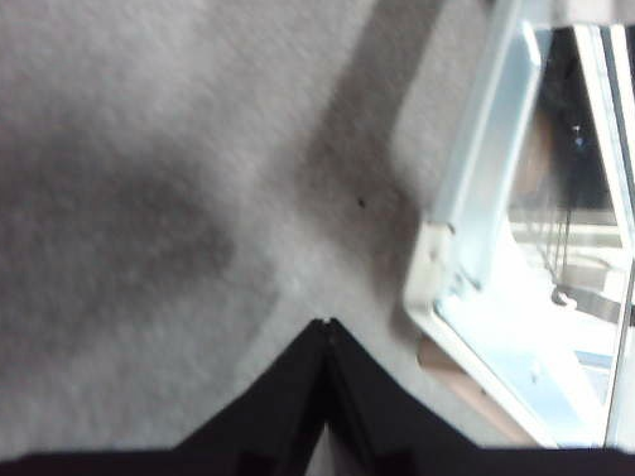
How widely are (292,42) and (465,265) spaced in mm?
77

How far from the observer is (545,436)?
0.763ft

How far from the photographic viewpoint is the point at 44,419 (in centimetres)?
11.5

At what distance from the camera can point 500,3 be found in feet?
0.53

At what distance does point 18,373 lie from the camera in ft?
0.36

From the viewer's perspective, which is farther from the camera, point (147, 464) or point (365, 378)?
point (365, 378)

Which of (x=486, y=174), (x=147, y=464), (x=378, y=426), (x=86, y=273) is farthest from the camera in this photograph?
(x=486, y=174)

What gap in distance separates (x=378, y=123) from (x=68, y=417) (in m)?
0.13

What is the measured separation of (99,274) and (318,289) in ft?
0.25

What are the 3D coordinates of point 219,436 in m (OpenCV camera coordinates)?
(-0.014, 0.028, 0.083)

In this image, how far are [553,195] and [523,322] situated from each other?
17.5 cm

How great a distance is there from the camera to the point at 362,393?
95 mm

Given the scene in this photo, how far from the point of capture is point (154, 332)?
0.13 meters

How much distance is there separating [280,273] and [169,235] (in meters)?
0.04

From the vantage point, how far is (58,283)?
0.11 m

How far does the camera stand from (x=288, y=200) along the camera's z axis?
164 millimetres

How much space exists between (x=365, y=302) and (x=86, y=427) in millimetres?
104

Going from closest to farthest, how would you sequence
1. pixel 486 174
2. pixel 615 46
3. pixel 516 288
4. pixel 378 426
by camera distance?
pixel 378 426
pixel 486 174
pixel 516 288
pixel 615 46

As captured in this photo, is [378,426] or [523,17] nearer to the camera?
[378,426]

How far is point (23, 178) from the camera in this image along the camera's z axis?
0.11 meters

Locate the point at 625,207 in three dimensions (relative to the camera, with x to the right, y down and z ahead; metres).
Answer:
(0.191, -0.019, 0.355)

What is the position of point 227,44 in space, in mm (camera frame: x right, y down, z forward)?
(-22, -47, 140)
